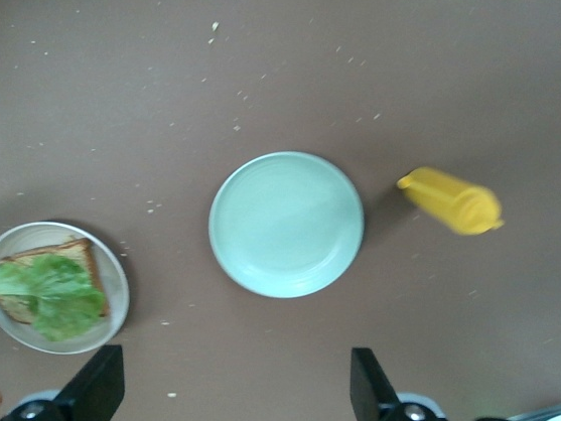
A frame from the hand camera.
Find the yellow squeeze bottle. Give the pixel, then the depth in inches. Not visible? Then just say "missing".

(451, 200), 15.9 inches

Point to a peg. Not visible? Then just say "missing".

missing

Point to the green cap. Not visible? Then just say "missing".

missing

i need the depth for the point at (110, 66)
Give it in inches.

18.7 inches from the camera.

is the camera less than 33 inches away from the point at (38, 338)
Write 1 for yes and 0 for no.

1

